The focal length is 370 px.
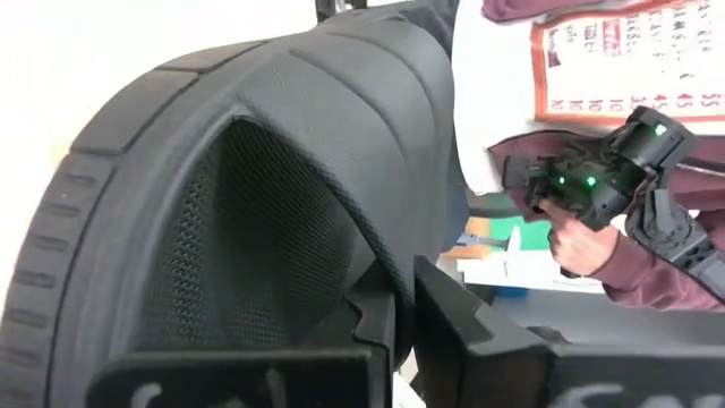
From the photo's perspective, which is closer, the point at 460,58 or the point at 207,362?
the point at 207,362

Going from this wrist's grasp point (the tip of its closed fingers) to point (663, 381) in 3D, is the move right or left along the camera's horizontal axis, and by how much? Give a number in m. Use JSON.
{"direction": "right", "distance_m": 0.019}

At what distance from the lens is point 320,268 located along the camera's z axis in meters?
0.133

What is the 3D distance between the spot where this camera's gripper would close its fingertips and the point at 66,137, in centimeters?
13.5

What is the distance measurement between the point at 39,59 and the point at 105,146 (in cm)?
10.0

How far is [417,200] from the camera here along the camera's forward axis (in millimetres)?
111

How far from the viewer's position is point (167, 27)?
0.174 meters

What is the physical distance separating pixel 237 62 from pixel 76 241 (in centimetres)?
4.9

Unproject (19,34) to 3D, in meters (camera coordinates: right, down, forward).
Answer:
(-0.121, -0.060, 0.127)

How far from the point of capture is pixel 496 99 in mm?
629

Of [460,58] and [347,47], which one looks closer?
[347,47]

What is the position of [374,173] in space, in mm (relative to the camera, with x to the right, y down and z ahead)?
(2, -8, 87)

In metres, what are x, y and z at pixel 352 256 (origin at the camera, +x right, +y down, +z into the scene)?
(-0.005, 0.019, 0.142)

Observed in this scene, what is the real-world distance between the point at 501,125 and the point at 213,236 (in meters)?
0.621

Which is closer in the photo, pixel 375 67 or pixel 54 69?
pixel 375 67

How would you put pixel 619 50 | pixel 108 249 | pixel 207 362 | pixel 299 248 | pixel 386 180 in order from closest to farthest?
pixel 207 362
pixel 108 249
pixel 386 180
pixel 299 248
pixel 619 50

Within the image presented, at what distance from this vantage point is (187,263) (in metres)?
0.087

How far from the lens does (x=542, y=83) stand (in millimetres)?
593

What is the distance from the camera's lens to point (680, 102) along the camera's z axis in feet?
1.671

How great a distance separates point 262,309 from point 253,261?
0.66 inches

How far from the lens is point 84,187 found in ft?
0.223

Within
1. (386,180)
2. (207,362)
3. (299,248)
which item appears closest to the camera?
(207,362)

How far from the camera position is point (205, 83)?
7.8 centimetres

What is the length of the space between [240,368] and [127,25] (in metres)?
0.181

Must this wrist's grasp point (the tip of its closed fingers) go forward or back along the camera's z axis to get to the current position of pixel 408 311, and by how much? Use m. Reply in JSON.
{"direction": "back", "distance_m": 0.027}

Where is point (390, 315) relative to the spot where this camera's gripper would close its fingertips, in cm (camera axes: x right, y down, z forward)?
(-0.5, 0.1, -4.1)
